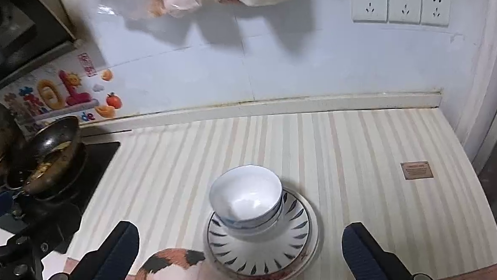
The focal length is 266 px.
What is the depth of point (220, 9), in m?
0.53
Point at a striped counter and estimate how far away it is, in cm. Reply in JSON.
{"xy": [369, 159], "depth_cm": 54.1}
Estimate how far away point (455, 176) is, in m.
0.45
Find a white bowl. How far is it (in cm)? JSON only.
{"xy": [245, 197], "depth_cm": 43.8}
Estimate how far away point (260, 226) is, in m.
0.38
